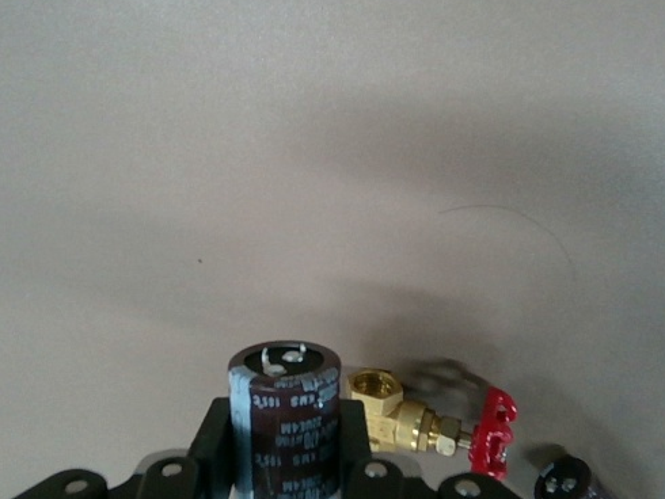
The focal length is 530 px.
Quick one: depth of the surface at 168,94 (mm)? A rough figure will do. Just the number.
225
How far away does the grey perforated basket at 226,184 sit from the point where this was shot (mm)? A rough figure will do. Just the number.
no grey perforated basket in this image
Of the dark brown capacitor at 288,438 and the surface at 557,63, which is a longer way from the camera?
surface at 557,63
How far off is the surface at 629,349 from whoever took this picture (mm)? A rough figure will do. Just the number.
234
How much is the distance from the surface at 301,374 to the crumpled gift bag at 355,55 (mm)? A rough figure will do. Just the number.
no crumpled gift bag visible
